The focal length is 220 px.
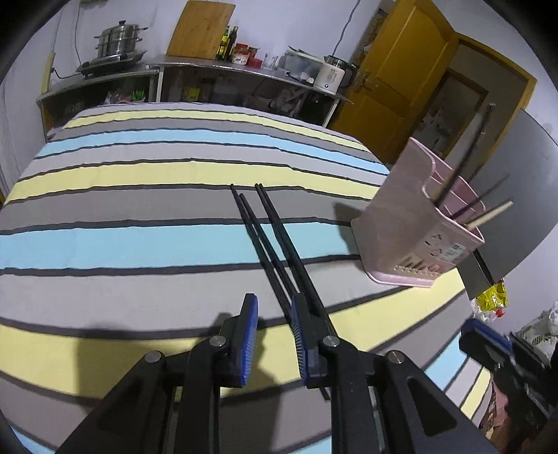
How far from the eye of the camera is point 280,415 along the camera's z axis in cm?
11.7

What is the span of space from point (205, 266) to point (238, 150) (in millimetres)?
198

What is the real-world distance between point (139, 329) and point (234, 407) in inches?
3.40

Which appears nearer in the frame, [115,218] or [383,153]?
[115,218]

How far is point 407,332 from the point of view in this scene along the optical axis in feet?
0.634

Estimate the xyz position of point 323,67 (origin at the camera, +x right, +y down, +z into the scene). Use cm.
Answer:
(26.7, -101.0, 90.2)

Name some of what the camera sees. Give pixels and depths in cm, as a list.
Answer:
- cloth [140,210]: 17.9 cm

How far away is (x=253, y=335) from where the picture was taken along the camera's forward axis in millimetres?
95

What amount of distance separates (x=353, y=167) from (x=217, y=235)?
33.1 centimetres

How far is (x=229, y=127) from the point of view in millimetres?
337

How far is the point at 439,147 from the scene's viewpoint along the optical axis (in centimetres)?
273.1

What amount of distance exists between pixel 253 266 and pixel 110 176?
0.202 m

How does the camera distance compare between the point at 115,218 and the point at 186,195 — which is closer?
the point at 115,218

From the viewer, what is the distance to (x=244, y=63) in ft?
3.123

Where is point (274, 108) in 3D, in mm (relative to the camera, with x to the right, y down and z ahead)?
(-11, -945, 1288)

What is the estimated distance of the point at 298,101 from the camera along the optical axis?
1.265 m

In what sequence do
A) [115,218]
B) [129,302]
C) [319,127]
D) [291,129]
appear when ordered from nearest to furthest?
[129,302] < [115,218] < [291,129] < [319,127]

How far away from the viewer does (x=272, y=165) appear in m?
0.293
